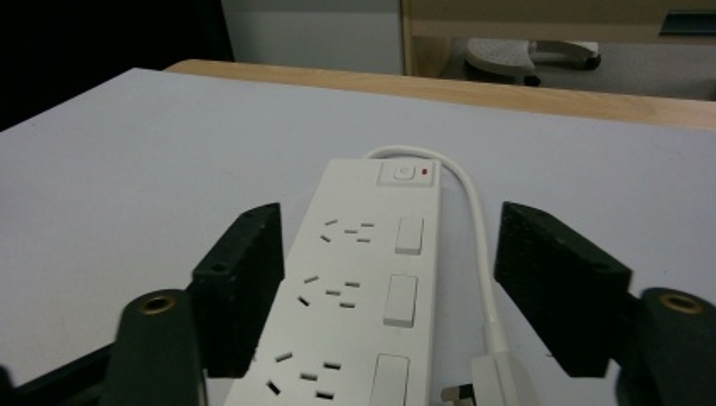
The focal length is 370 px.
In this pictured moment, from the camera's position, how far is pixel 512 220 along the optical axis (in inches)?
3.75

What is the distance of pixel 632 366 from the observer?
2.43 inches

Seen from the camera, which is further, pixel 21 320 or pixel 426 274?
pixel 21 320

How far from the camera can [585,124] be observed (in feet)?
1.029

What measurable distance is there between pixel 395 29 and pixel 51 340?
4.522ft

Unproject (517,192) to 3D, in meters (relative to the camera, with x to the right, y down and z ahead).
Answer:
(0.116, -0.009, 0.263)

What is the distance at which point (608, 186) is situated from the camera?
25.4cm

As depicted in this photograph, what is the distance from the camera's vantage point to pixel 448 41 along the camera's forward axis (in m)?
1.799

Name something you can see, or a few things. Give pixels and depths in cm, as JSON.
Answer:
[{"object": "plug", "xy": [497, 383], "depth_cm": 13.7}, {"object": "strip", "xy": [363, 286], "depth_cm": 19.0}]

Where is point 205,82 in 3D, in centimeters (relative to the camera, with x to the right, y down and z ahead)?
(-21.0, -17.0, 50.8)

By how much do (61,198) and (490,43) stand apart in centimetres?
189.6

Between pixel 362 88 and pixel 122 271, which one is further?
pixel 362 88

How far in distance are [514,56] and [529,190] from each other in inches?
64.84

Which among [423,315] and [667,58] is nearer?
[423,315]

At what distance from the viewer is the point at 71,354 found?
21.0 cm

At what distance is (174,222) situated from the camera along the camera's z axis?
0.941 ft

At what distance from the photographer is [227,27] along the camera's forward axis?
157.4 cm

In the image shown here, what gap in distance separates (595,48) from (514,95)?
1.653m
